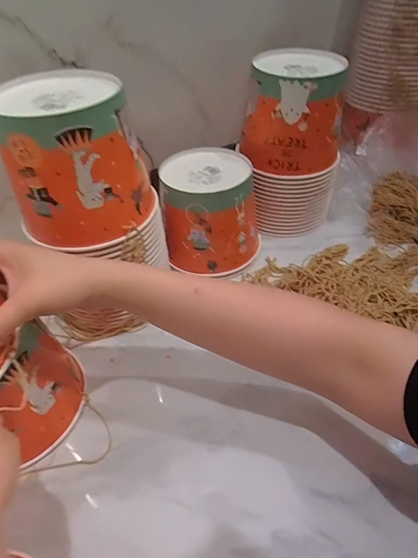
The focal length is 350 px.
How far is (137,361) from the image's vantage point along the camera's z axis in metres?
0.455

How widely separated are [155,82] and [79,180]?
0.268 meters

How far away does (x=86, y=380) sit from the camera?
0.434 m

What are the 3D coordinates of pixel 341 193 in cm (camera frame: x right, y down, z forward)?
(23.0, -14.8, 61.8)

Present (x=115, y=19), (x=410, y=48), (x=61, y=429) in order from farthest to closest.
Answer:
1. (x=410, y=48)
2. (x=115, y=19)
3. (x=61, y=429)

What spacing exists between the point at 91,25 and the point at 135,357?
426mm

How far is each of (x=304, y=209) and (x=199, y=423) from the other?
1.192 ft

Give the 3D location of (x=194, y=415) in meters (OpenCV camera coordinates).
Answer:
(-0.016, 0.153, 0.399)

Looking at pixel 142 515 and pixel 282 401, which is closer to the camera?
pixel 142 515

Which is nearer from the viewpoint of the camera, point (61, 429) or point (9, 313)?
point (9, 313)

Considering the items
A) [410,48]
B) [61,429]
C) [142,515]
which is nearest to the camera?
[142,515]

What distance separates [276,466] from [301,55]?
0.535 meters

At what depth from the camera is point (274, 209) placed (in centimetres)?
57.4

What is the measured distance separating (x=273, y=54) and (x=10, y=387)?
1.755 ft

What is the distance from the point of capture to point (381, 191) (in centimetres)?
62.3

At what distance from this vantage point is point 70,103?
34.4 cm

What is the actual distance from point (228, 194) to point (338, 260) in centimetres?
21.7

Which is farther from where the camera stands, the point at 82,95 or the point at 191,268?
the point at 191,268

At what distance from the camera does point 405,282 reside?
1.698 feet

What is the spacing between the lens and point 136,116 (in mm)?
546

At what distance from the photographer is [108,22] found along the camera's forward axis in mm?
456

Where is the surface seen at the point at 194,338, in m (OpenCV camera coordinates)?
(-0.014, 0.056, 0.331)

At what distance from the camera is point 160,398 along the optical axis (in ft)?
1.346
